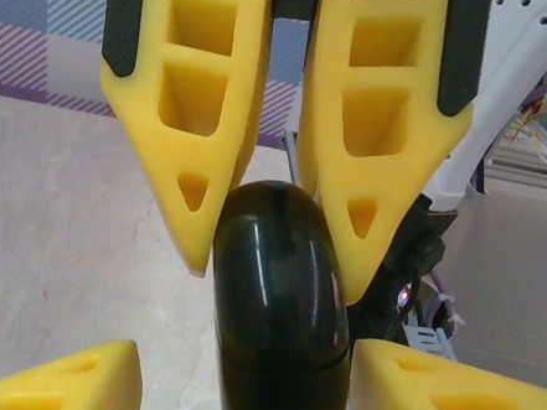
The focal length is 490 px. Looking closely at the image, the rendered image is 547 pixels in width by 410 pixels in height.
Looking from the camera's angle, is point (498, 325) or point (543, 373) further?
point (498, 325)

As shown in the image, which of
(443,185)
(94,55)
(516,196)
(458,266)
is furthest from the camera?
(516,196)

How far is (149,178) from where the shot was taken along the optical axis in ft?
0.260

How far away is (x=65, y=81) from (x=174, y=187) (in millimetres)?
672

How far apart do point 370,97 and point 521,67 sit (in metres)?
0.317

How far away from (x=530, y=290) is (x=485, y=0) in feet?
1.968

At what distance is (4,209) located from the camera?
46.2 centimetres

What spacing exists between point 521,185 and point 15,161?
2.442ft

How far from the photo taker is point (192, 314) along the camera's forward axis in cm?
43.4

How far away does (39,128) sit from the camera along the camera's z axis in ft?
1.896

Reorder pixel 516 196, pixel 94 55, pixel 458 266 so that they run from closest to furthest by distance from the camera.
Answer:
pixel 458 266 → pixel 94 55 → pixel 516 196

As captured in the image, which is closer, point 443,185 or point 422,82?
point 422,82

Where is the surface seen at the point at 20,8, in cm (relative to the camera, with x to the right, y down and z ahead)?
(-32.8, -25.6, 59.6)

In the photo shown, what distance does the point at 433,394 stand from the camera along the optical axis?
7.1 centimetres

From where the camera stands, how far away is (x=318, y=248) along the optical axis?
75mm

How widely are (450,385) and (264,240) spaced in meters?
0.034

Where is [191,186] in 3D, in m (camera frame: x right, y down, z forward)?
(-0.014, -0.003, 0.080)

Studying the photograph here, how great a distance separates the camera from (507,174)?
0.824 metres

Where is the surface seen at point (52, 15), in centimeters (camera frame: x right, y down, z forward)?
(-28.9, -24.8, 60.6)

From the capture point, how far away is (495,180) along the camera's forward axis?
79.5 centimetres

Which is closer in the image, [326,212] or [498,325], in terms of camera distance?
[326,212]

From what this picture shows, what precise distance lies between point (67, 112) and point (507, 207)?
638 millimetres

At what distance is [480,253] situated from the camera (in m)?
0.627
